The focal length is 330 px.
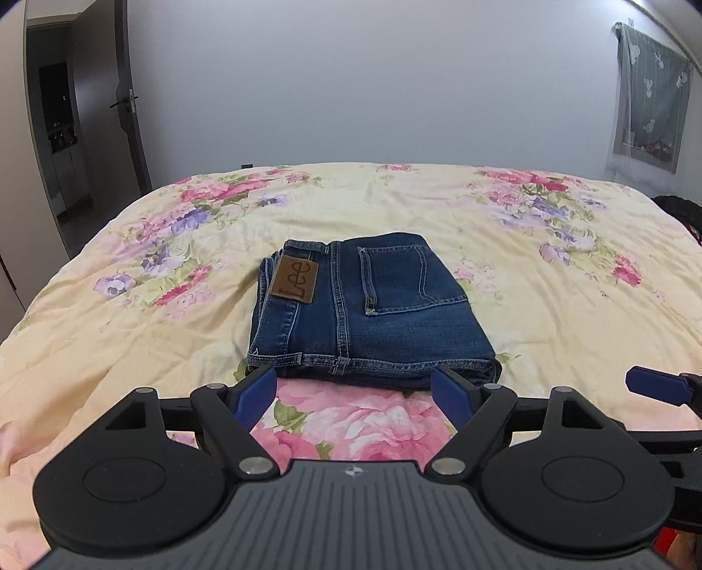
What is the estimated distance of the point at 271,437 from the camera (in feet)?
0.86

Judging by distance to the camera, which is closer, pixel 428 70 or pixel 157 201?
pixel 157 201

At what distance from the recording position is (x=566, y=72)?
4.468 ft

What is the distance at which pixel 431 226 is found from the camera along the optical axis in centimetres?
58.6

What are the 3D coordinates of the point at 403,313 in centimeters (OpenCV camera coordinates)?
(5.6, 2.4, 35.8)

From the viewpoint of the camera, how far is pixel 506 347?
1.171 ft

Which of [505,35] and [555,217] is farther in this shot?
[505,35]

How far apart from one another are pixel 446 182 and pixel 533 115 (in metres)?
1.46

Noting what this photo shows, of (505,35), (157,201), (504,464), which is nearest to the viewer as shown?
(504,464)

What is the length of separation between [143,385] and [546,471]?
1.212ft

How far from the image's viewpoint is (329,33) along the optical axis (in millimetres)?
1445

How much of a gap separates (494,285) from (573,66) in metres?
2.03

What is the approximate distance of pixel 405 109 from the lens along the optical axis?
1689mm

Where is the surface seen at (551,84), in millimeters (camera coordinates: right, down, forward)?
(1233, -1288, 1437)

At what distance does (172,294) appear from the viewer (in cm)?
45.2

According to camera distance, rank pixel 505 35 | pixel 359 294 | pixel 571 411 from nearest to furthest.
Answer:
pixel 571 411, pixel 359 294, pixel 505 35

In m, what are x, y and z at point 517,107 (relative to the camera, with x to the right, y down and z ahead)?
(1.005, -1.125, 1.577)

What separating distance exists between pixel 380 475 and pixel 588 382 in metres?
0.37

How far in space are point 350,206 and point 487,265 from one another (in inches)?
12.01

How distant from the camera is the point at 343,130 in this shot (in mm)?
1801

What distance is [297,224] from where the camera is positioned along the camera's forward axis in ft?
1.96

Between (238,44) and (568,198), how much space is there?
1.96 meters

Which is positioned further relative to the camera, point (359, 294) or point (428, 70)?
point (428, 70)
